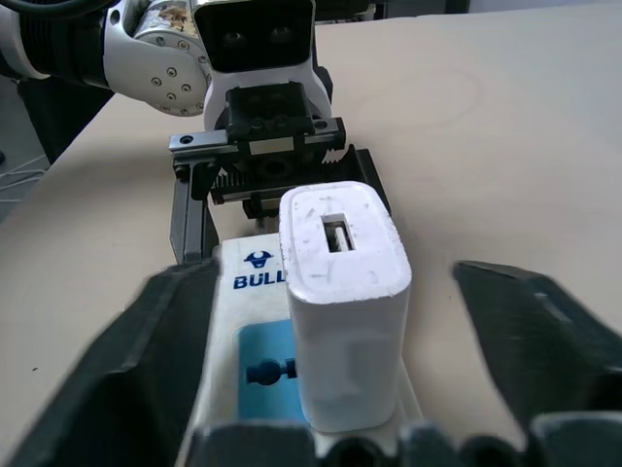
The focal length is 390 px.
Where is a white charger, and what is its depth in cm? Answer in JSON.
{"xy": [345, 293], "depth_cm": 7.0}
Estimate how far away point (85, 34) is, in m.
0.220
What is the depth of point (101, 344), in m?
0.063
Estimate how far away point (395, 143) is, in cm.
27.9
